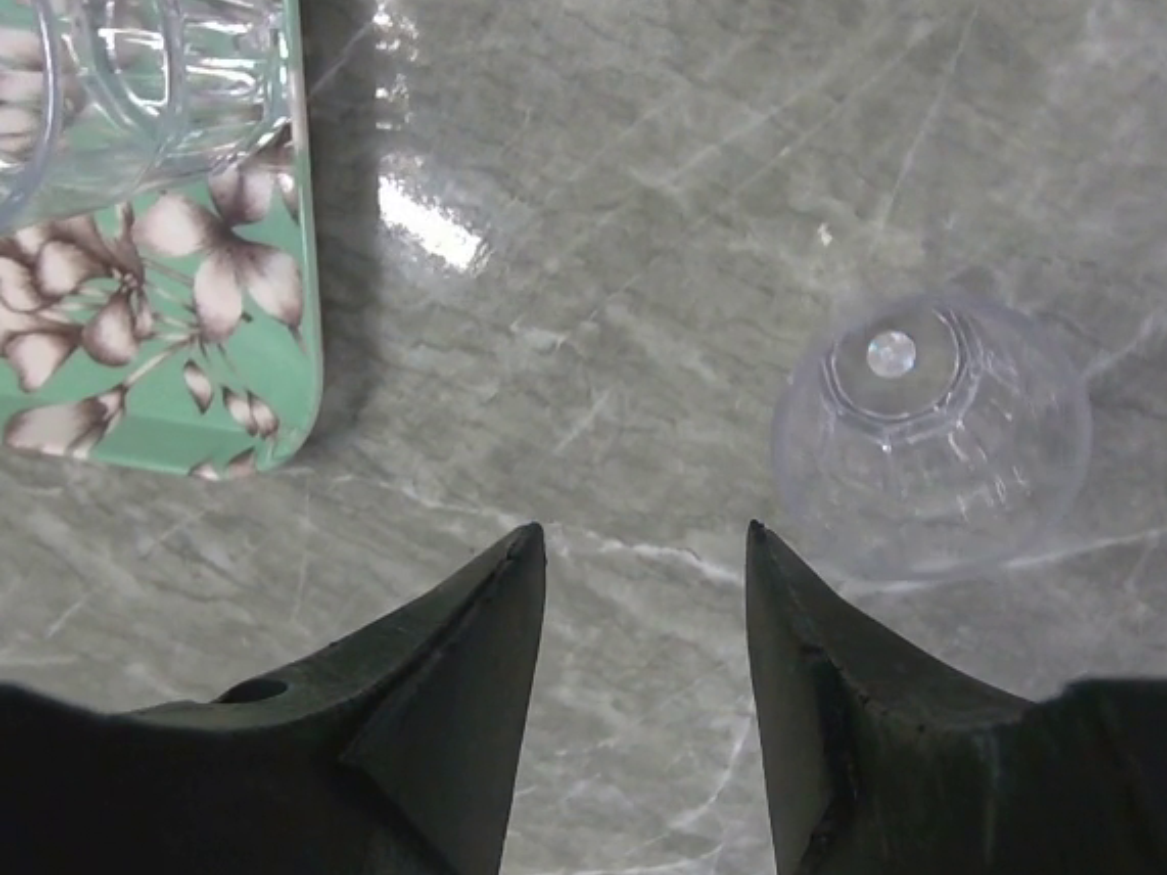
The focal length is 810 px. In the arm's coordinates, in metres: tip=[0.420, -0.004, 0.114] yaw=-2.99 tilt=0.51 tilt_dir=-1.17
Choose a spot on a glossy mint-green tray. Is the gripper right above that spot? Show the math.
Glossy mint-green tray: at (160, 346)
Going straight down, the gripper lands at: (702, 381)
Error right in the picture ≈ -0.178 m
Error up in the picture ≈ 0.006 m
Picture right, in the arm's axes = (cos(yaw), sin(yaw)) = (cos(-2.99), sin(-2.99)) = (-0.989, -0.151)
Picture up, in the arm's axes = (-sin(yaw), cos(yaw)) = (0.151, -0.989)
Move = error right × picture right + error up × picture up = -0.178 × (-0.989, -0.151) + 0.006 × (0.151, -0.989) = (0.177, 0.021) m
New position = tip + move = (0.420, -0.004) + (0.177, 0.021) = (0.597, 0.017) m
Length of the move = √(0.177² + 0.021²) = 0.178 m
Lined up (within 0.02 m)? 0.178 ≥ 0.02, so no
